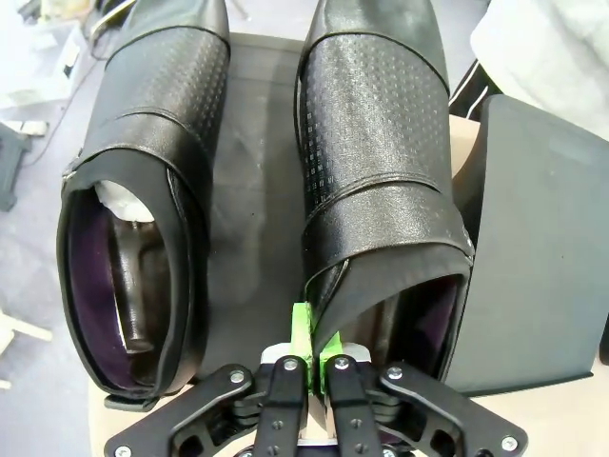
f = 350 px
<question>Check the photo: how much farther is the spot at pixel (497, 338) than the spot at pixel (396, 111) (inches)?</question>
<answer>About 4.8 inches.</answer>
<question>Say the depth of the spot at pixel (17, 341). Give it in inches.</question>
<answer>About 39.6 inches.</answer>
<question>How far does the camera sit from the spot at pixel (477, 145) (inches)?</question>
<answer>About 9.7 inches.</answer>
